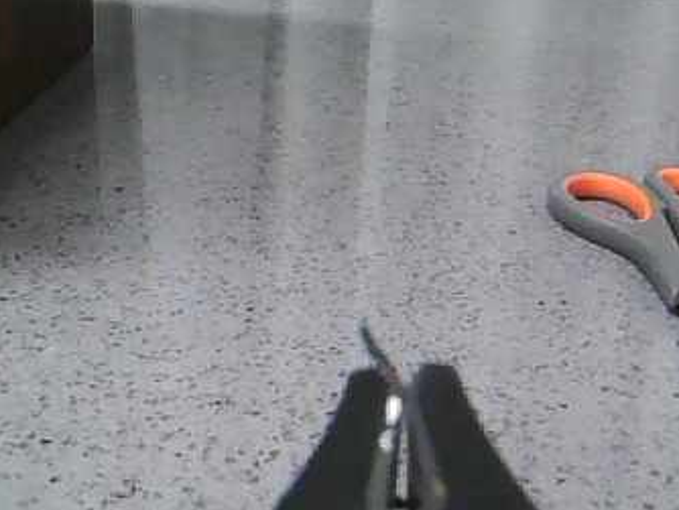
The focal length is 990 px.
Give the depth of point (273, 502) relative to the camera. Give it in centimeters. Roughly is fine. Point (273, 502) sits about 24 cm away.
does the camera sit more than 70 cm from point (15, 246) No.
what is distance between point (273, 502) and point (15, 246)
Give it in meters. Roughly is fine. That's roughly 0.15 m.
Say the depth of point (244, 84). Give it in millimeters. 489 mm.
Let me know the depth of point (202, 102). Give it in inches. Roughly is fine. Estimated at 18 in.
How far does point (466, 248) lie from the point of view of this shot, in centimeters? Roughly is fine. Maybe 35 cm.
